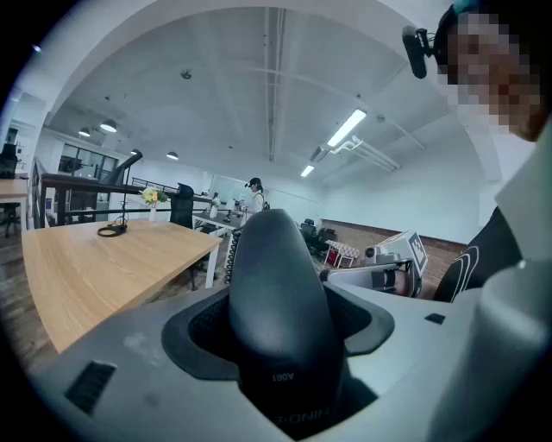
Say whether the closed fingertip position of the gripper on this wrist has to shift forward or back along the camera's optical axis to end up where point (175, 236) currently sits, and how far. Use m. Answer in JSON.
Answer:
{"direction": "forward", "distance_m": 0.714}

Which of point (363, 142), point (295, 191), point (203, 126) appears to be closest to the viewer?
point (363, 142)

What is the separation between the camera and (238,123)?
3306 millimetres

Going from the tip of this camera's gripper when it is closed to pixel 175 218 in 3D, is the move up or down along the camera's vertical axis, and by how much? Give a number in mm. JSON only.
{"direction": "up", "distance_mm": 70}

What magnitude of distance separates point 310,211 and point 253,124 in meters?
4.061

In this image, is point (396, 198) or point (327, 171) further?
point (327, 171)

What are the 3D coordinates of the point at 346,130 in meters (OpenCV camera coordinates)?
(1.201, -1.576, 1.871)

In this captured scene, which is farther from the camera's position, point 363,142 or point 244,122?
point 244,122

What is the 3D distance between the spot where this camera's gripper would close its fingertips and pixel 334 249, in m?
4.063

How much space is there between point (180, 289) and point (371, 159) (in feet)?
12.635

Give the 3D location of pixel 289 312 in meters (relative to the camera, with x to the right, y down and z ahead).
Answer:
(0.007, 0.055, 0.068)

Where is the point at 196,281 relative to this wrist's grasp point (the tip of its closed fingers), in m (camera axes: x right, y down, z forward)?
(-1.024, 0.714, 1.271)

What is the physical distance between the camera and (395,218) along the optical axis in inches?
81.81

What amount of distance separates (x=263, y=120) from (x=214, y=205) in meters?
2.720

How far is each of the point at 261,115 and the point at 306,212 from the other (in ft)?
13.595

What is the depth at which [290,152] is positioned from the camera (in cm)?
449.5

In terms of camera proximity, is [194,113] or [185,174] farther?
[185,174]

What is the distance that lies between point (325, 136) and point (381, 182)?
6.073 ft

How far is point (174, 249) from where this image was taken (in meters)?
0.637

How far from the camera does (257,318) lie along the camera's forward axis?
68 millimetres

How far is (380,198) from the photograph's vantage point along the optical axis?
2.560 metres

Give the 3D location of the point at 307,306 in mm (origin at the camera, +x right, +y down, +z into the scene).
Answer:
(18, 52, 70)

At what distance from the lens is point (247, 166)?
5.421 metres

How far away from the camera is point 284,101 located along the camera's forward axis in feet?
7.229

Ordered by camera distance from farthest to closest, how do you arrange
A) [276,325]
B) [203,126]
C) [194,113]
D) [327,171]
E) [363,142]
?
[327,171], [203,126], [194,113], [363,142], [276,325]

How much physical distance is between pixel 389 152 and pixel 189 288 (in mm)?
4380

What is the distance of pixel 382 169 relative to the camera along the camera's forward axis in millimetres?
2583
